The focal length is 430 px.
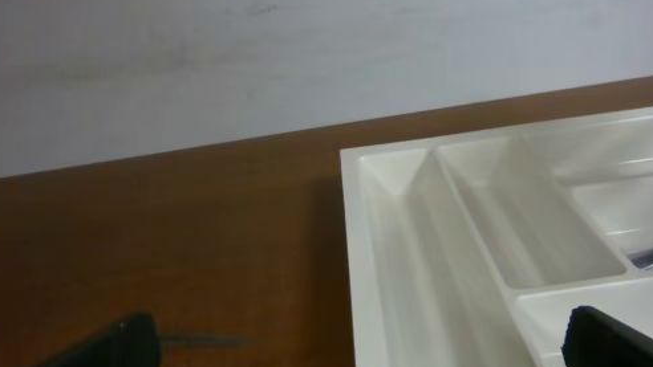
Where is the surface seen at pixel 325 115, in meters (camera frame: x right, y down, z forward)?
(0.000, -0.095, 0.610)

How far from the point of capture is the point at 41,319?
36.9cm

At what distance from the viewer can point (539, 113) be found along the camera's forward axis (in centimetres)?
54.3

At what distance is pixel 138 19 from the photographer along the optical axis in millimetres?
547

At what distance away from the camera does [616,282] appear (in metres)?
0.24

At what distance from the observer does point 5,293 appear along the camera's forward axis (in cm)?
40.8

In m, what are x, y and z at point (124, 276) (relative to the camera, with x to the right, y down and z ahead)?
(-0.178, 0.082, 0.399)

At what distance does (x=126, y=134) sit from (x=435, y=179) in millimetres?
435

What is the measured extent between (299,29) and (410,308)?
391mm

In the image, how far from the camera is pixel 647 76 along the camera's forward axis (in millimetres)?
592

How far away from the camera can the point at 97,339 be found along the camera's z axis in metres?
0.08

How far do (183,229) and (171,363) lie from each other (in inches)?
6.42

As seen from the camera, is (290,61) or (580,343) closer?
(580,343)

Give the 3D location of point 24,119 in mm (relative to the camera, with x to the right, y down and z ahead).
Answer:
(-395, -84, 598)

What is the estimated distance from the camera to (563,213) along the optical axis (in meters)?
0.32

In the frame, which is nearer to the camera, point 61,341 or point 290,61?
point 61,341

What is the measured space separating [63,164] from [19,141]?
2.28 inches

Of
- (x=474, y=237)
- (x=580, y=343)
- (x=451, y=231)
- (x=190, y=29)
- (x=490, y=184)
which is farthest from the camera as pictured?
(x=190, y=29)

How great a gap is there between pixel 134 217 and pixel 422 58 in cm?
40.6

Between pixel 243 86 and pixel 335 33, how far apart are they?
0.14 meters

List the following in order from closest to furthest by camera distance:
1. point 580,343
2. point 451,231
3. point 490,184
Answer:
point 580,343 < point 451,231 < point 490,184

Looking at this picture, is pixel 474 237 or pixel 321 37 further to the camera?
pixel 321 37

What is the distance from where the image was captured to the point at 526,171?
1.244ft
